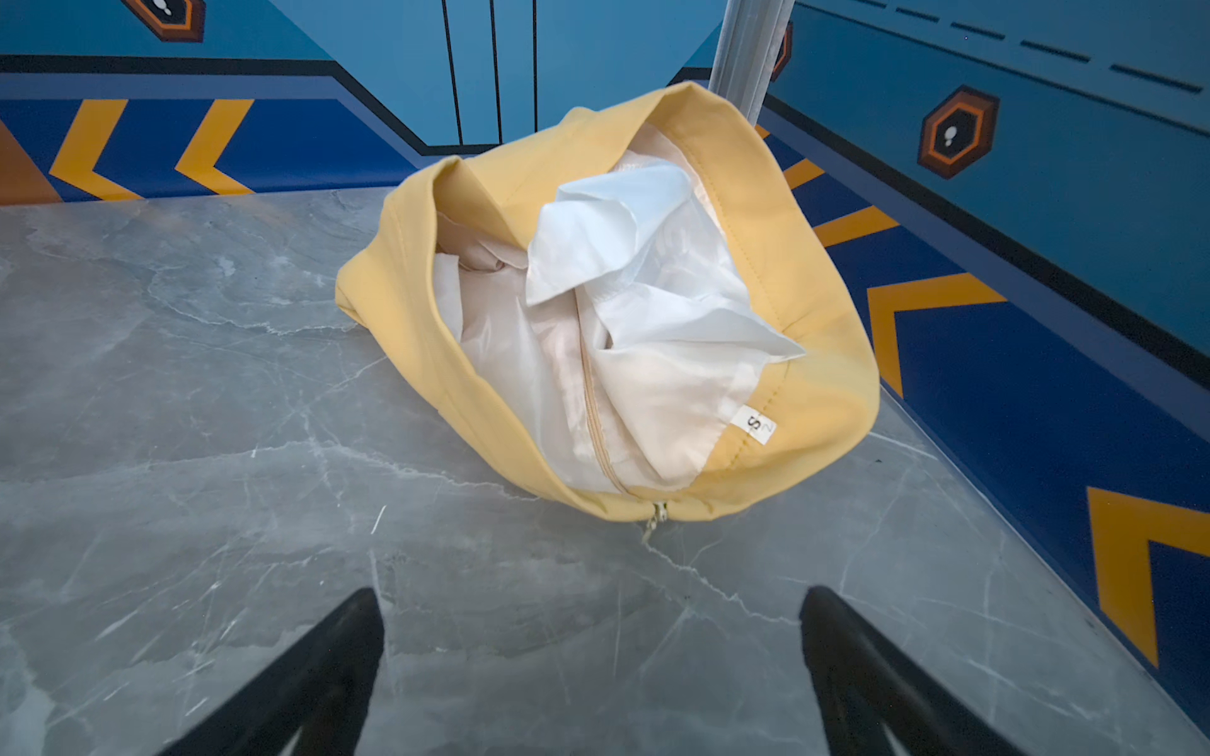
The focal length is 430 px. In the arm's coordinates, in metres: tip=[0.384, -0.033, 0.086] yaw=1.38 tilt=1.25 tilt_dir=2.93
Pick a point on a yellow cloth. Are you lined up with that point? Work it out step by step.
Yellow cloth: pixel (824, 366)
Going straight down, the gripper lands at: (572, 685)
Offset right in the picture ≈ 0.105 m
Offset up in the picture ≈ 0.097 m
Picture right, in the arm's axes = (cos(yaw), sin(yaw)) = (cos(1.38), sin(1.38)) = (0.190, 0.982)
Picture up, in the arm's axes = (-sin(yaw), cos(yaw)) = (-0.982, 0.190)
Move = offset right × picture right + offset up × picture up = 0.105 × (0.190, 0.982) + 0.097 × (-0.982, 0.190) = (-0.075, 0.122) m
New position = tip + move = (0.384, -0.033) + (-0.075, 0.122) = (0.309, 0.089) m
Distance to move = √((-0.075)² + 0.122²) = 0.143 m
Lined up (within 0.02 m)? 0.143 ≥ 0.02, so no
